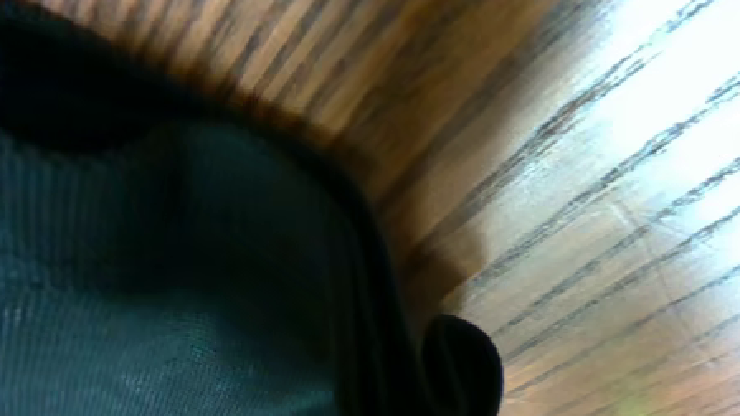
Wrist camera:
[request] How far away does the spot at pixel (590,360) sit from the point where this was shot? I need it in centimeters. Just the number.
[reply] 10.0
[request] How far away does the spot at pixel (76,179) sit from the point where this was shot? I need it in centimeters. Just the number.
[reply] 6.5
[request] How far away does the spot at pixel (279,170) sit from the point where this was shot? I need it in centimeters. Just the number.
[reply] 7.0
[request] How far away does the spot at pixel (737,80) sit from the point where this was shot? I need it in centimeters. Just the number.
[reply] 5.8
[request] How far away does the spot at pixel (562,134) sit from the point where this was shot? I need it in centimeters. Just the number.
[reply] 6.6
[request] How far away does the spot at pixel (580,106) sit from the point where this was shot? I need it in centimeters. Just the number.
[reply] 6.3
